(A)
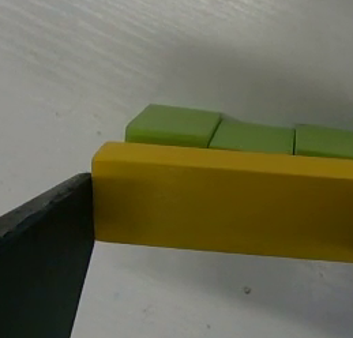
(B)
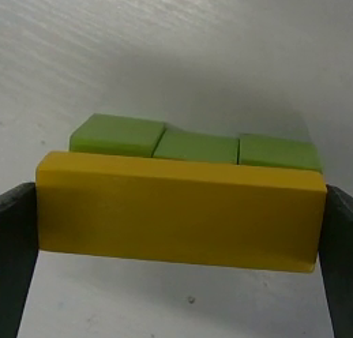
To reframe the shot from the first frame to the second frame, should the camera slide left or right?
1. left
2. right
2.
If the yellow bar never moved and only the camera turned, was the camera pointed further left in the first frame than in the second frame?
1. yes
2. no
1.
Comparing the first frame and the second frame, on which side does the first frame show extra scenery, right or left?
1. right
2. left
2.
